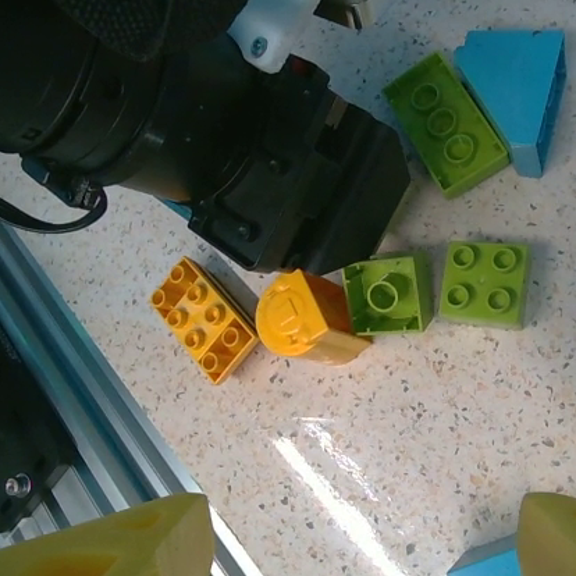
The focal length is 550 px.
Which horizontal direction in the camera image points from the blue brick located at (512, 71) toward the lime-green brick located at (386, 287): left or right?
left
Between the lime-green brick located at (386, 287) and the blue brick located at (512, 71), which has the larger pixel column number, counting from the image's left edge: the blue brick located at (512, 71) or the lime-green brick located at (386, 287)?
the blue brick
